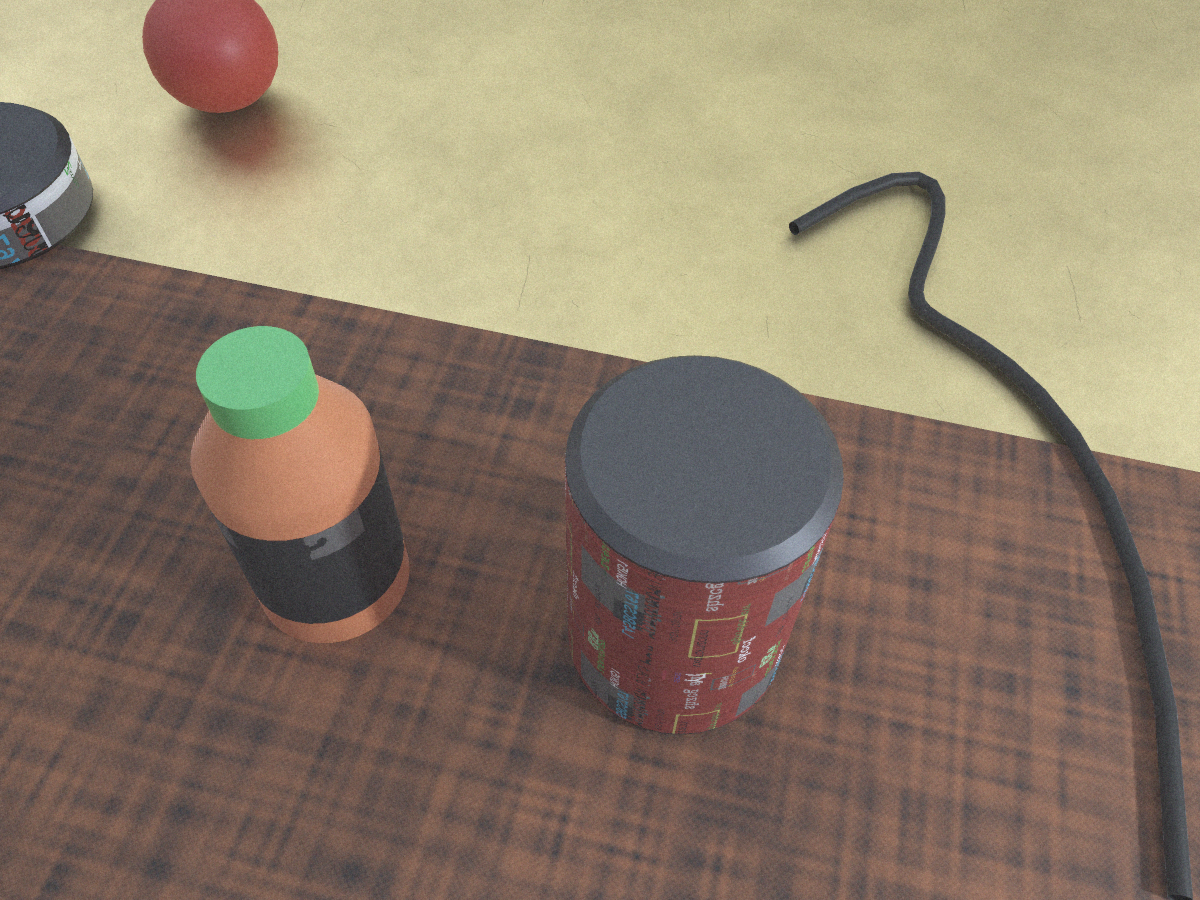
In camera coordinates, the bottle seen at (298, 487) has a depth of 285 mm.
Looking through the camera, the can seen at (692, 536) is about 250 mm away.
Of the spot at (344, 466) and the spot at (1019, 669), the one nearer the lens is the spot at (344, 466).
The estimated distance from the bottle seen at (298, 487) to the spot at (696, 66) is 382 mm.
The distance separating the spot at (249, 393) and the can seen at (692, 536) is roughly 123 mm.
